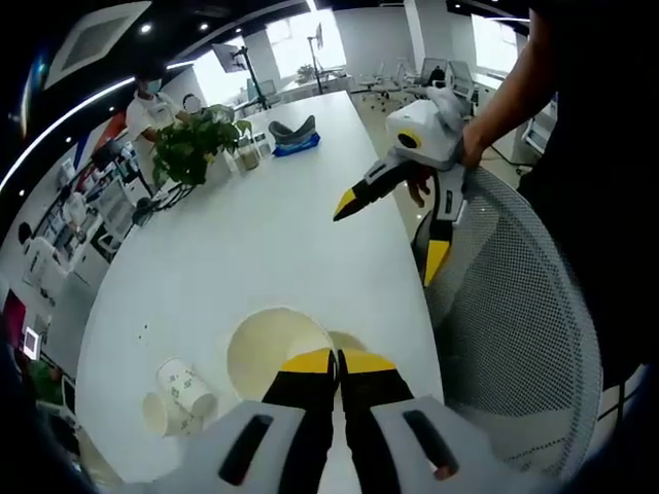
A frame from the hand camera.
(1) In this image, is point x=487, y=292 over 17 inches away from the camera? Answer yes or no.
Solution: No.
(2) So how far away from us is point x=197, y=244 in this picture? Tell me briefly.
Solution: Roughly 19.7 inches.
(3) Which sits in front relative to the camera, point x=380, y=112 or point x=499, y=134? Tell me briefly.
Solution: The closer one is point x=499, y=134.
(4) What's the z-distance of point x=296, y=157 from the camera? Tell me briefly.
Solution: It's 27.1 inches away.
